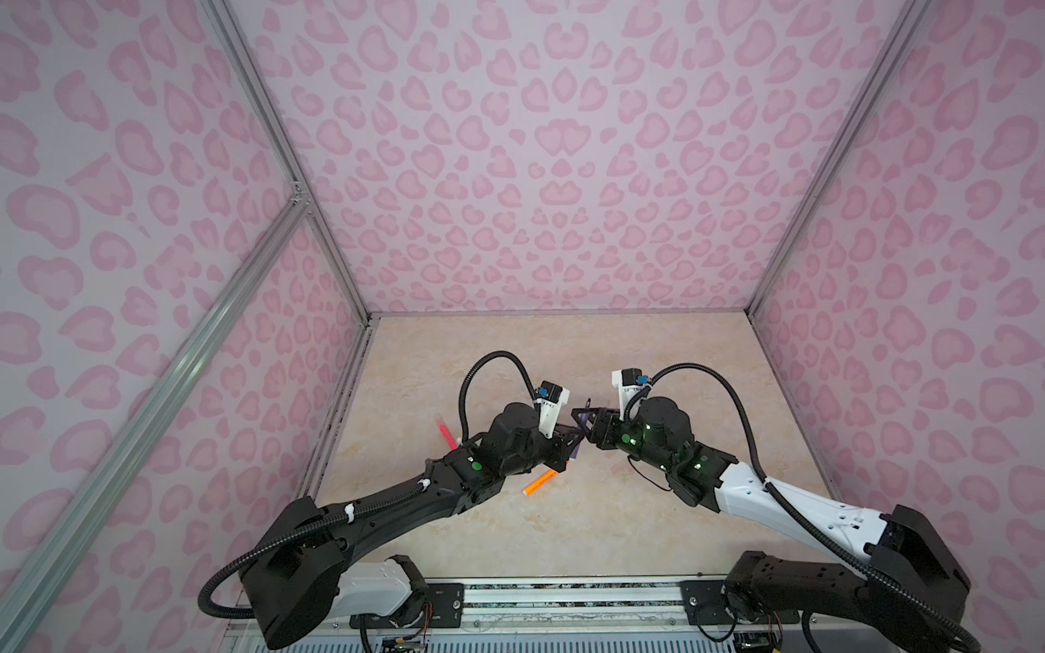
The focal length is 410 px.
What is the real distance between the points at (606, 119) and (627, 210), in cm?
22.4
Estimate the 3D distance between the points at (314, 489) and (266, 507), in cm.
9.7
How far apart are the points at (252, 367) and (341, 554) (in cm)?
55.7
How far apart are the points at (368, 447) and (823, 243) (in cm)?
118.7
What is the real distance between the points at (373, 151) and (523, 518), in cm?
86.1
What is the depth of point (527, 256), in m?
1.117
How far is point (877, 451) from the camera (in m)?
0.834
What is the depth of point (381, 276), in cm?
116.4
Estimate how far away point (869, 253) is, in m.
0.844
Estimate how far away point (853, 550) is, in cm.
43.8
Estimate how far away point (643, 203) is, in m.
1.000
